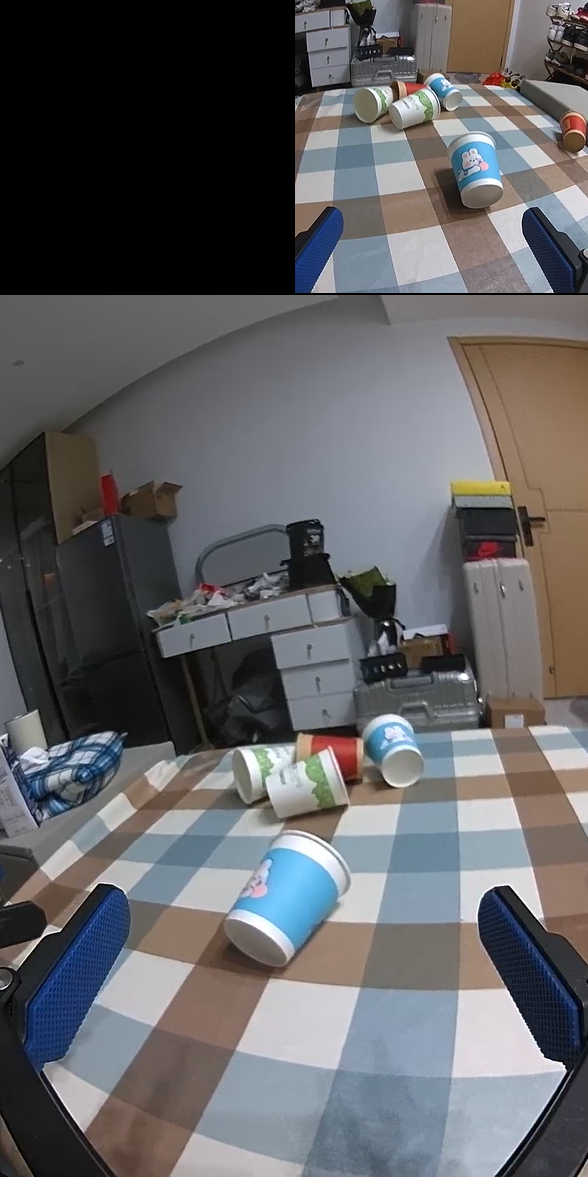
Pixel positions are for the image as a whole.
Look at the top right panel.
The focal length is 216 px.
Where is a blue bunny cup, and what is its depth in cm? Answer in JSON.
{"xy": [475, 170], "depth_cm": 24.8}
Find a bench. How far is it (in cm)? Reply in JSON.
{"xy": [349, 155], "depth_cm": 33.5}
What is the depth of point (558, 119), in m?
0.517
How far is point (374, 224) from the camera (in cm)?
23.5
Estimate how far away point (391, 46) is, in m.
1.446
